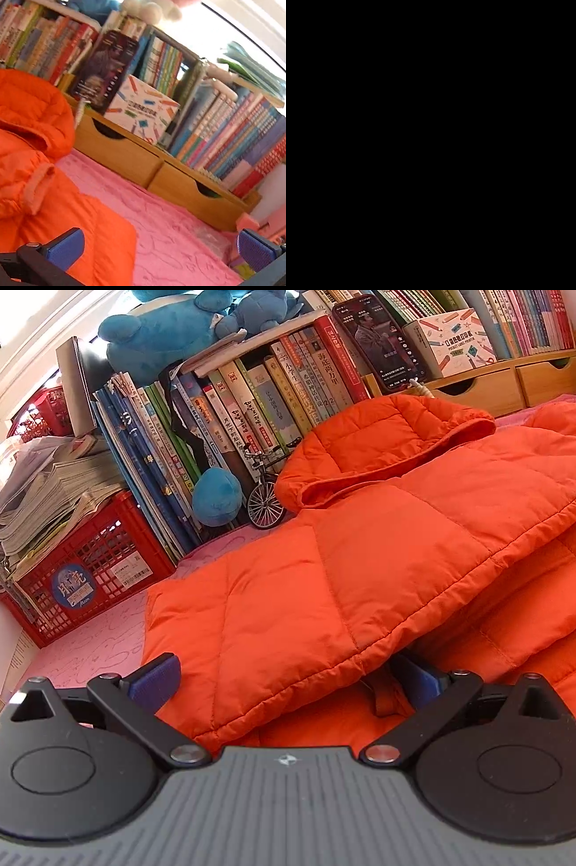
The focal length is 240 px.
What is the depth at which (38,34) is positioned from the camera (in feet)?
1.485

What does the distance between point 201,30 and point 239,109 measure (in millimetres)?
255

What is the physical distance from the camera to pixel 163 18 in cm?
47.4

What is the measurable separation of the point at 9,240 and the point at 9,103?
27.9 cm

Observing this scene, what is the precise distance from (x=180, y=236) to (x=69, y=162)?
225mm

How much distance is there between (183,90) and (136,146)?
0.164m

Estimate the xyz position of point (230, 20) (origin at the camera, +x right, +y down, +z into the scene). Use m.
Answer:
(0.236, -0.357, 0.589)

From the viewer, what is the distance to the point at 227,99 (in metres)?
0.462

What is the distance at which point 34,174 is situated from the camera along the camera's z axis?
0.544 ft

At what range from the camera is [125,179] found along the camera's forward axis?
1.498ft

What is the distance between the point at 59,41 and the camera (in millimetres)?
443

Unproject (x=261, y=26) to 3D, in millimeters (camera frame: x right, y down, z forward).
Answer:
(331, -352, 577)

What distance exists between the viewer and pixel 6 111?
0.321 m

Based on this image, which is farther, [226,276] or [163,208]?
[163,208]

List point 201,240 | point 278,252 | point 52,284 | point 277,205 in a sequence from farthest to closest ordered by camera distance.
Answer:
point 277,205 → point 201,240 → point 278,252 → point 52,284

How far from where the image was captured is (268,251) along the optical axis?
87mm

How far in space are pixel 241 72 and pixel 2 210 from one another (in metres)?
0.514

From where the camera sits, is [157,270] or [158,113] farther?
[158,113]

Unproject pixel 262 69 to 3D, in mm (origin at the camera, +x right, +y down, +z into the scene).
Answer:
(287, -191, 522)

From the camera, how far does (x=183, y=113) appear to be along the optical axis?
1.628 ft

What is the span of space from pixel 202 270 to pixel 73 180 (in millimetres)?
239

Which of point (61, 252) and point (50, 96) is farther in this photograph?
point (50, 96)

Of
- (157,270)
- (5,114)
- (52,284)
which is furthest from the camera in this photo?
(5,114)
